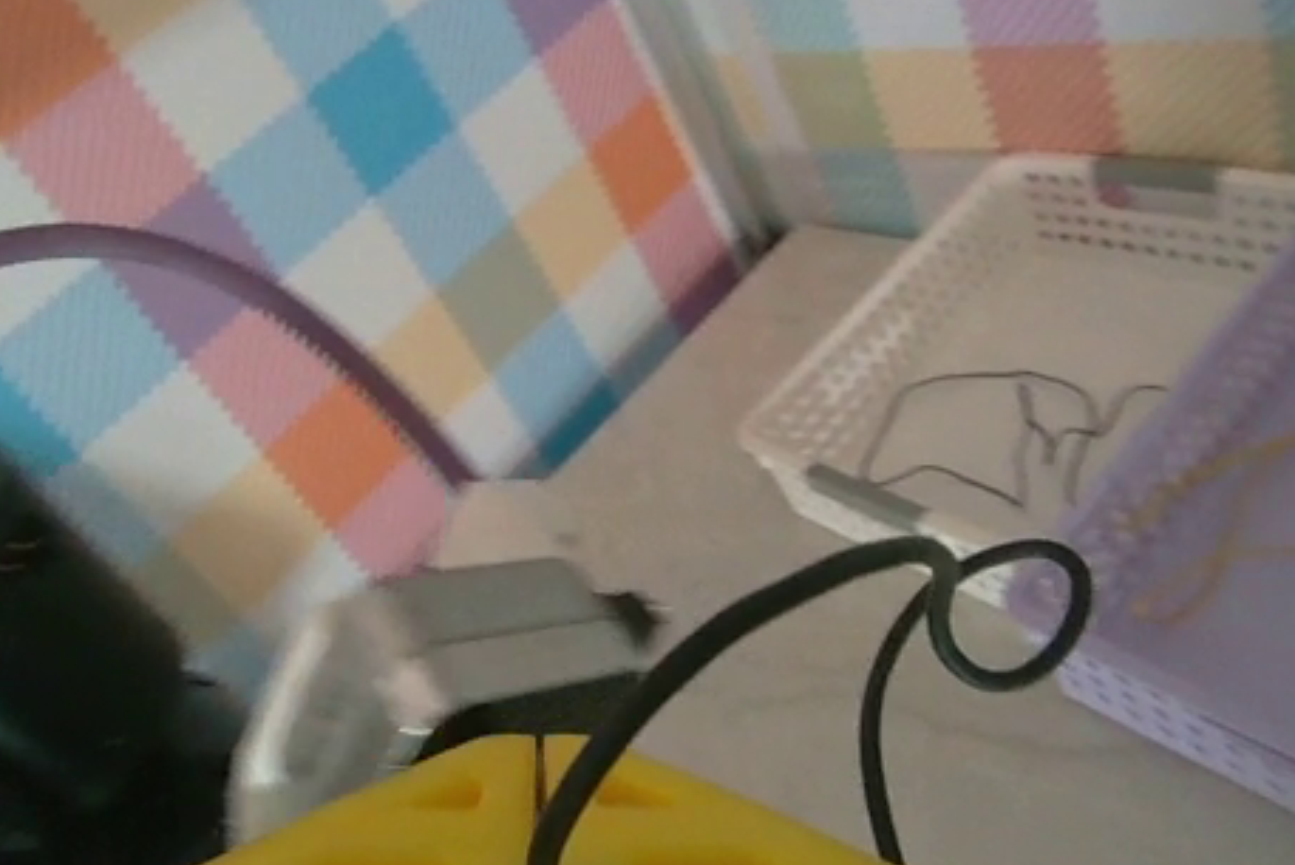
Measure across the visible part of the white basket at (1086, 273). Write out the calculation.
True span ≈ 30.2 cm
Edge pixels: (842, 531), (1193, 168)
Apparent span = √((1193 - 842)² + (531 - 168)²) = 505 px
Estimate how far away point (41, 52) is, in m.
0.65
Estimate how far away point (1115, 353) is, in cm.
68.5
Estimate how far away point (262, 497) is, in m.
0.79
